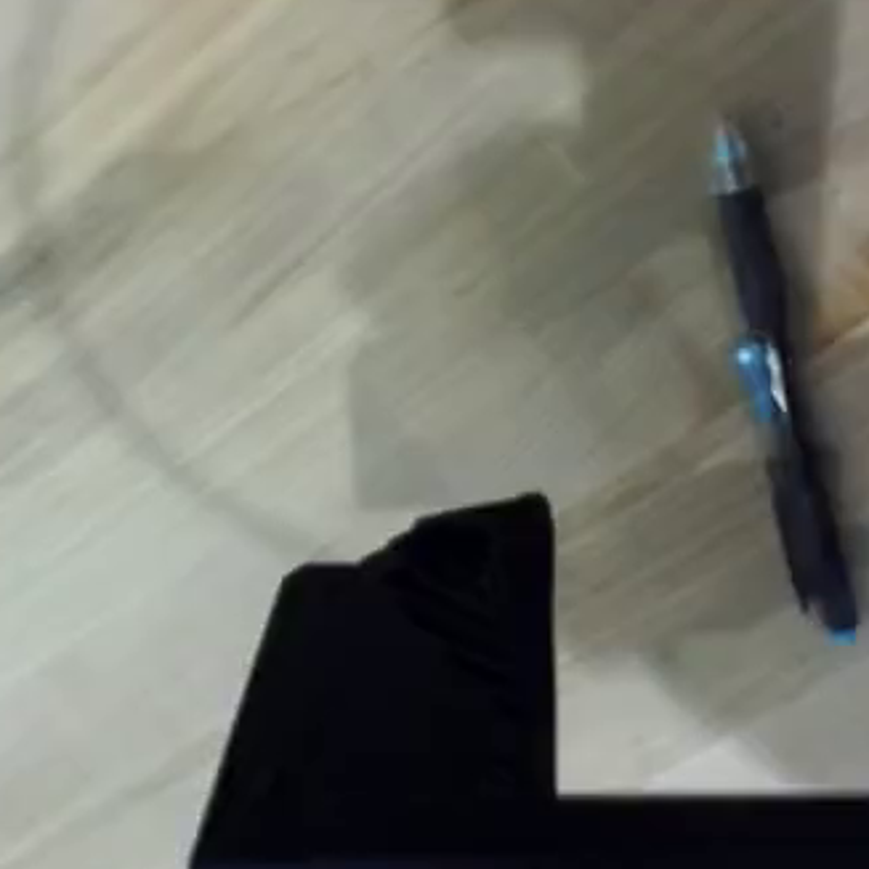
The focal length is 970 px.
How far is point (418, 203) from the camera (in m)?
0.237
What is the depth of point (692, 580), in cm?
27.6
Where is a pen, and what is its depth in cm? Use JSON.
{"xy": [809, 532], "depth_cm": 26.1}
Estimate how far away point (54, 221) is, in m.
0.237
